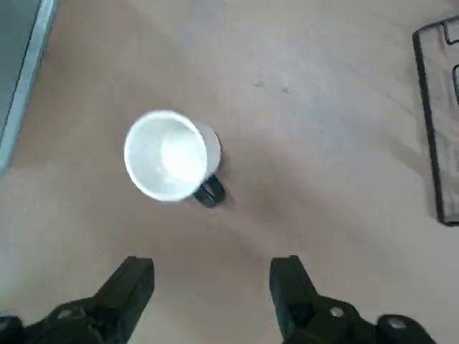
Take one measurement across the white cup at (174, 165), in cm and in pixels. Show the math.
Physical span ≈ 9.3 cm
Opposite edges: (170, 200), (181, 114)
Span in pixels = sqrt((181 - 170)^2 + (200 - 114)^2) = 87 px
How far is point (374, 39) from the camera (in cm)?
31.6
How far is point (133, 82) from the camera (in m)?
0.38
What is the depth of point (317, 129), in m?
0.34
